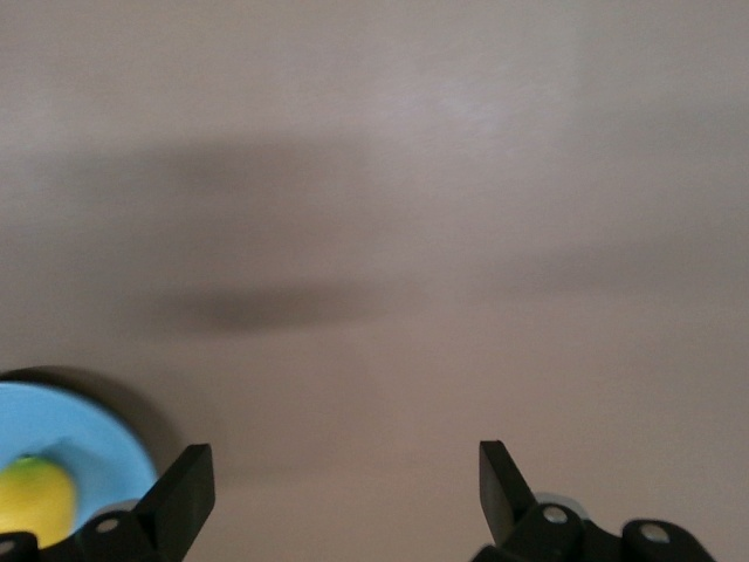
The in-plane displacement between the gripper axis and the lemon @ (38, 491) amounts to 24.0 centimetres to the left and 11.4 centimetres down.
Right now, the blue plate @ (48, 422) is 31.5 centimetres from the gripper tips.
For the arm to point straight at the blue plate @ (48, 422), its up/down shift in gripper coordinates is 7.1 centimetres down.
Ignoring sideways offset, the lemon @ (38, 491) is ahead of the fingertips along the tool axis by 16.1 centimetres.
